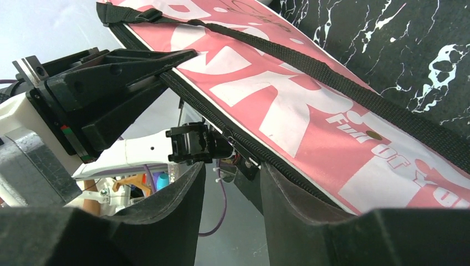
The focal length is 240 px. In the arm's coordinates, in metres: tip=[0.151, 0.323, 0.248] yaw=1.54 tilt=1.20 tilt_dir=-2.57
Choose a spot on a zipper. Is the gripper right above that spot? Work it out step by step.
Zipper: pixel (242, 141)
Going straight down, the gripper lands at: (395, 154)
Offset right in the image ≈ -0.006 m
Offset up in the image ≈ 0.016 m
Image right, in the arm's axes = (cos(yaw), sin(yaw)) = (cos(1.54), sin(1.54)) = (0.031, 1.000)
Image up, in the arm's axes = (-sin(yaw), cos(yaw)) = (-1.000, 0.031)
Move = offset right × image right + offset up × image up = -0.006 × (0.031, 1.000) + 0.016 × (-1.000, 0.031) = (-0.016, -0.006) m
Target = tip + move = (0.151, 0.323) + (-0.016, -0.006) = (0.135, 0.317) m
Distance to move = √((-0.016)² + (-0.006)²) = 0.017 m
Lined up (within 0.02 m)? 0.017 < 0.02, so yes
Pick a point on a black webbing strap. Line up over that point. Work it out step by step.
Black webbing strap: pixel (436, 137)
Going straight down, the gripper lands at: (395, 154)
Offset right in the image ≈ 0.067 m
Offset up in the image ≈ 0.019 m
Image right, in the arm's axes = (cos(yaw), sin(yaw)) = (cos(1.54), sin(1.54)) = (0.031, 1.000)
Image up, in the arm's axes = (-sin(yaw), cos(yaw)) = (-1.000, 0.031)
Move = offset right × image right + offset up × image up = 0.067 × (0.031, 1.000) + 0.019 × (-1.000, 0.031) = (-0.017, 0.068) m
Target = tip + move = (0.151, 0.323) + (-0.017, 0.068) = (0.134, 0.391) m
Distance to move = √((-0.017)² + 0.068²) = 0.070 m
Lined up already (within 0.02 m)? 0.070 ≥ 0.02, so no
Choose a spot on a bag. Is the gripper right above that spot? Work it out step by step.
Bag: pixel (287, 105)
Going straight down, the gripper lands at: (395, 154)
Offset right in the image ≈ 0.001 m
Offset up in the image ≈ 0.042 m
Image right, in the arm's axes = (cos(yaw), sin(yaw)) = (cos(1.54), sin(1.54)) = (0.031, 1.000)
Image up, in the arm's axes = (-sin(yaw), cos(yaw)) = (-1.000, 0.031)
Move = offset right × image right + offset up × image up = 0.001 × (0.031, 1.000) + 0.042 × (-1.000, 0.031) = (-0.042, 0.002) m
Target = tip + move = (0.151, 0.323) + (-0.042, 0.002) = (0.109, 0.325) m
Distance to move = √((-0.042)² + 0.002²) = 0.042 m
Lined up (within 0.02 m)? 0.042 ≥ 0.02, so no
